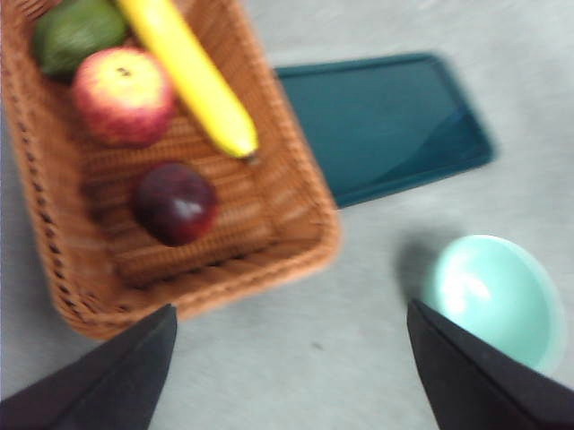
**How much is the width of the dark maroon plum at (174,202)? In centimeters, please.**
5.7

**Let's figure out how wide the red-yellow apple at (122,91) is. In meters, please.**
0.065

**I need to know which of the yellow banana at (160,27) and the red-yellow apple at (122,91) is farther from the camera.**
yellow banana

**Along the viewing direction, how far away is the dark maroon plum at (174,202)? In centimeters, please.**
27.3

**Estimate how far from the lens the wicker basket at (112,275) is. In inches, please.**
11.7

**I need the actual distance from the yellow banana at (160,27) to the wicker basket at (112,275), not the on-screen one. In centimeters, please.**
19.6

